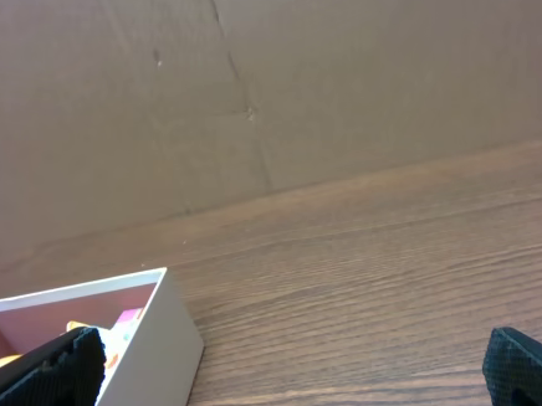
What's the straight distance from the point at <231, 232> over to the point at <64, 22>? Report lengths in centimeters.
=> 36.2 cm
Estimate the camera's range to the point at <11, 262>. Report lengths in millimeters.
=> 701 mm
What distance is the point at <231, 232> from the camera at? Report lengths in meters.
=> 0.567 m
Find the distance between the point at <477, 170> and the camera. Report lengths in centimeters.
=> 52.4 cm
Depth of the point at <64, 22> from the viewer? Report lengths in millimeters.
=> 550 mm
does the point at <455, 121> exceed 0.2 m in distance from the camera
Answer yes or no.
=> yes
